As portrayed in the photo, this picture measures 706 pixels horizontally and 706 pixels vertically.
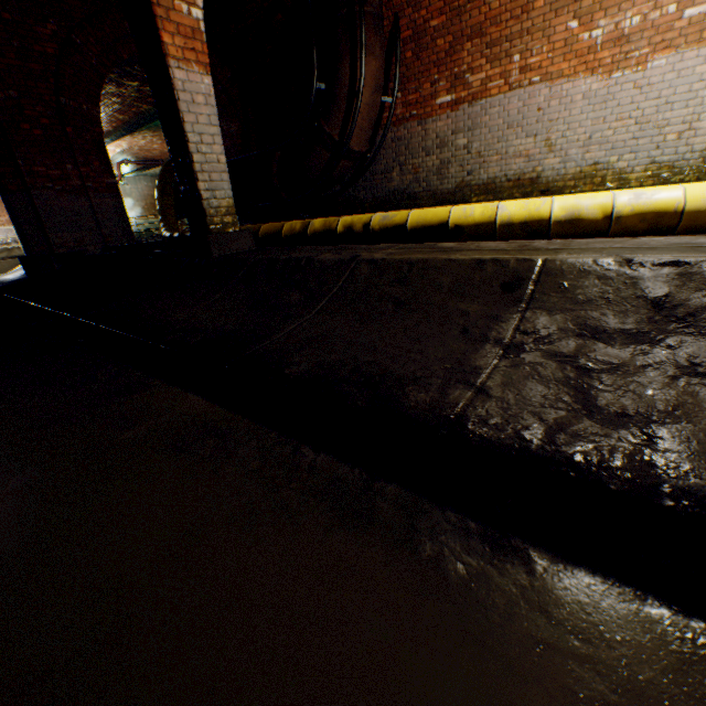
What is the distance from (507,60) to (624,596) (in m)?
7.53

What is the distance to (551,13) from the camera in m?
5.21

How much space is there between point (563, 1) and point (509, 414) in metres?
6.98

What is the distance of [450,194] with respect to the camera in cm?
711

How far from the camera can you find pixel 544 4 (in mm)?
5195

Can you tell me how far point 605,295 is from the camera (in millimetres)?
1618

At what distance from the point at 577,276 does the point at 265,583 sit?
1849 millimetres

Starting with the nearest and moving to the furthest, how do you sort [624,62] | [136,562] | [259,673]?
1. [259,673]
2. [136,562]
3. [624,62]

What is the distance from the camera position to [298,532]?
101 centimetres

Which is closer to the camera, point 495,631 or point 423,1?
point 495,631

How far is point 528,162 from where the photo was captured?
6.12 metres

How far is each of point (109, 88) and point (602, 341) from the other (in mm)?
14975

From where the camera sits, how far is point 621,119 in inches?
206

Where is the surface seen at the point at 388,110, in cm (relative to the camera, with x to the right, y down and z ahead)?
(73, -496, 723)

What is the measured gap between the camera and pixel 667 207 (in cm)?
302

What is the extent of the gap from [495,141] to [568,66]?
132 cm

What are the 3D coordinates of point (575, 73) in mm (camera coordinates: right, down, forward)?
(3362, -4230, 5340)

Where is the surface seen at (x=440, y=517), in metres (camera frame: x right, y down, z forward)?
(0.25, 0.47, 1.00)

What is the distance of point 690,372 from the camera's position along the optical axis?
1.22 meters

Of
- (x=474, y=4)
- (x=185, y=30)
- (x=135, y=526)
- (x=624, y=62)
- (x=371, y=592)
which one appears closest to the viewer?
(x=371, y=592)

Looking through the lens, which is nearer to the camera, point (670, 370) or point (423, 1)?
point (670, 370)

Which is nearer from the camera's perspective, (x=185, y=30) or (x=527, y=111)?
(x=185, y=30)

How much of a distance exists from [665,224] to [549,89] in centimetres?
397
